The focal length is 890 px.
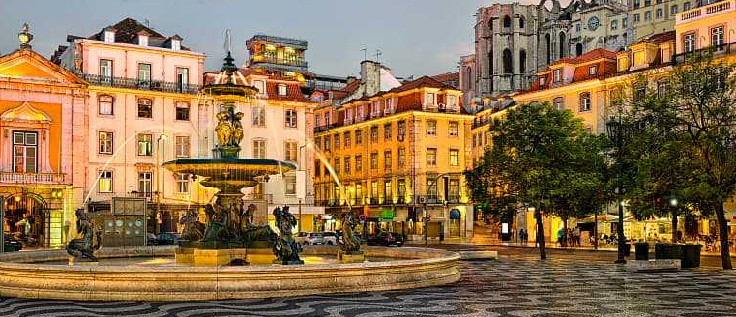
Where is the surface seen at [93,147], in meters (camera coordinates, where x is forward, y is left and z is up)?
(53.03, 16.21, 0.66)

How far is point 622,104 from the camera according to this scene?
3180 cm

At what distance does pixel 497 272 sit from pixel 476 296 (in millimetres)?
8439

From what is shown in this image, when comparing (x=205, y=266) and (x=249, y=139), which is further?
(x=249, y=139)

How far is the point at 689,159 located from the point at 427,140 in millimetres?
40477

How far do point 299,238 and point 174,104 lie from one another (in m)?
16.4

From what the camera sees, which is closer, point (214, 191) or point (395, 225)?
point (214, 191)

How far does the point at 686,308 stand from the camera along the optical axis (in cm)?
1612

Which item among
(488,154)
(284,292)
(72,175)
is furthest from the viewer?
(72,175)

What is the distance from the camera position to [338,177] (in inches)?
3116

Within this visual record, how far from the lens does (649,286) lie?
827 inches

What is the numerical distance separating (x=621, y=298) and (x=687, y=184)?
40.6 feet

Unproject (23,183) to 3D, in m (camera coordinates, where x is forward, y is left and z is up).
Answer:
(49.50, 18.93, -1.35)

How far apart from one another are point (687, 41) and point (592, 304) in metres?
39.4

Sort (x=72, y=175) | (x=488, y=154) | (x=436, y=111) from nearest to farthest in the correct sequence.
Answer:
(x=488, y=154) → (x=72, y=175) → (x=436, y=111)

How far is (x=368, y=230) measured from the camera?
72.6m

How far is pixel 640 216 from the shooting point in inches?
1254

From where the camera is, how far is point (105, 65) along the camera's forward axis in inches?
2126

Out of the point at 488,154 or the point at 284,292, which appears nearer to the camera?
the point at 284,292

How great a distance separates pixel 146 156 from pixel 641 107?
33435 millimetres

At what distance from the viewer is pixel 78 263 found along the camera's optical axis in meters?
22.2

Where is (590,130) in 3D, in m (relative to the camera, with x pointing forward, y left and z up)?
(56.72, -14.18, 1.76)

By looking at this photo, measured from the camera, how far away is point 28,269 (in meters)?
17.5
